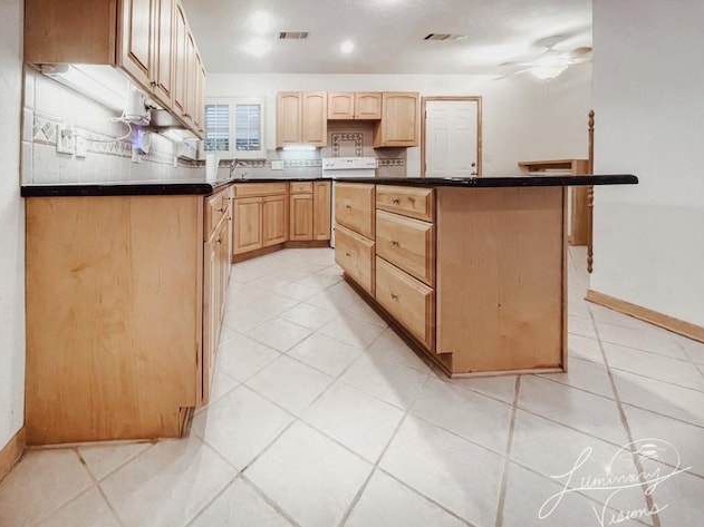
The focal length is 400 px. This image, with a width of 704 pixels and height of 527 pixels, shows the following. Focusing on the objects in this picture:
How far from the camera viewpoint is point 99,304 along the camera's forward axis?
3.99 feet

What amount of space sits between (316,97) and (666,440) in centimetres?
515

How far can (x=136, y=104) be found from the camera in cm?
205

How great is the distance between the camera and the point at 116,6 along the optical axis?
133 centimetres

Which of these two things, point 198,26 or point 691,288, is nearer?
point 691,288

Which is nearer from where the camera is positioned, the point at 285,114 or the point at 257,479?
the point at 257,479

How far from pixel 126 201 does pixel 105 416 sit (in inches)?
26.5

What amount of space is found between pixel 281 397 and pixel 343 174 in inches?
172

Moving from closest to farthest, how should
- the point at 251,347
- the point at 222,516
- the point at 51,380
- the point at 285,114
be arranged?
the point at 222,516 → the point at 51,380 → the point at 251,347 → the point at 285,114

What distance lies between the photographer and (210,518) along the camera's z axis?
0.96 m

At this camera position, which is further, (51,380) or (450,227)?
(450,227)

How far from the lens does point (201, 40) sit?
13.9 feet

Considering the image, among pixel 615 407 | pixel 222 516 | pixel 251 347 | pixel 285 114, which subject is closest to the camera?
pixel 222 516

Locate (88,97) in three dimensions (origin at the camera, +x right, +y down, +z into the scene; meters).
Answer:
(-1.14, -0.72, 1.72)

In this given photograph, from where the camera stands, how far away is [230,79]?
546 centimetres

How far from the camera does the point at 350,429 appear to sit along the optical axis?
4.35 feet

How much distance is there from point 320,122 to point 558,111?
342cm

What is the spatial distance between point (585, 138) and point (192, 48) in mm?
4999

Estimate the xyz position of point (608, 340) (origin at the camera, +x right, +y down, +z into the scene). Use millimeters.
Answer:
(1336, 401, 2061)

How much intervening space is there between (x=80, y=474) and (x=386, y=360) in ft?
3.92

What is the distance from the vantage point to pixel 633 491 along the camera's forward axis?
1019 millimetres

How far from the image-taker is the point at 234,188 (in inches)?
157

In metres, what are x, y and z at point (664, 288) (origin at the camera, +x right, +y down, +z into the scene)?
(1.76, 0.14, 2.23)
